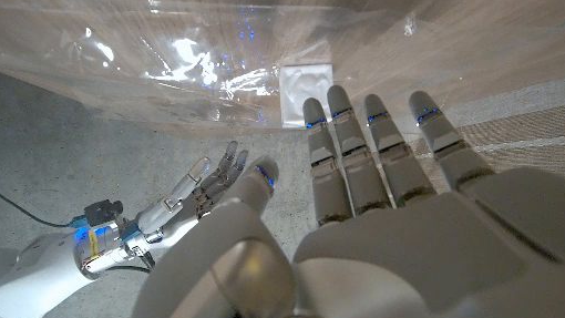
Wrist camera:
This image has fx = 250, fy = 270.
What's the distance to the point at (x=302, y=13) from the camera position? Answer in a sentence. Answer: The point at (x=302, y=13) appears at a camera distance of 15 centimetres.
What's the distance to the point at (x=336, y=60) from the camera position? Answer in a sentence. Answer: The point at (x=336, y=60) appears at a camera distance of 23 centimetres.
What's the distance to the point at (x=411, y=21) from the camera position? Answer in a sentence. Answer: The point at (x=411, y=21) appears at a camera distance of 17 centimetres.
